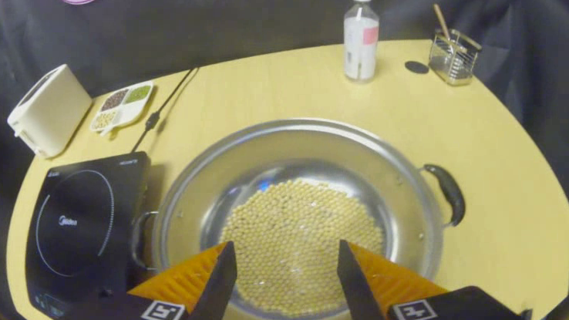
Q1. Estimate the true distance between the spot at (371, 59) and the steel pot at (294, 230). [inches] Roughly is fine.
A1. The distance of the spot at (371, 59) from the steel pot at (294, 230) is about 14 inches.

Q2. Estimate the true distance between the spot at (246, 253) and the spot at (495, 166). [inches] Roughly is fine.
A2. The distance of the spot at (246, 253) from the spot at (495, 166) is about 15 inches.

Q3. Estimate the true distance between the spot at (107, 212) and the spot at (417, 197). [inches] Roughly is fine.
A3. The distance of the spot at (107, 212) from the spot at (417, 197) is about 14 inches.

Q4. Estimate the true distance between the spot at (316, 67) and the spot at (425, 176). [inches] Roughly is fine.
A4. The distance of the spot at (316, 67) from the spot at (425, 176) is about 13 inches.

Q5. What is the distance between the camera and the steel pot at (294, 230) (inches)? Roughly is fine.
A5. The estimated depth of the steel pot at (294, 230) from the camera is 11 inches.

